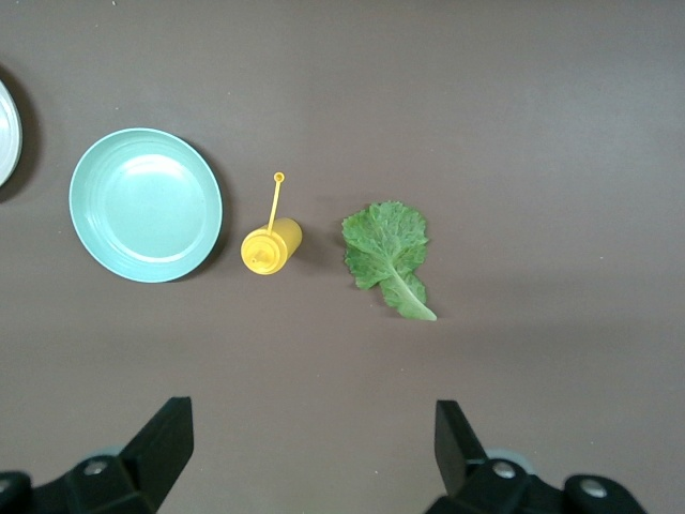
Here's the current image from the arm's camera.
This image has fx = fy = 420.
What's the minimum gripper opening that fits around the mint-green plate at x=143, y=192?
approximately 8 inches

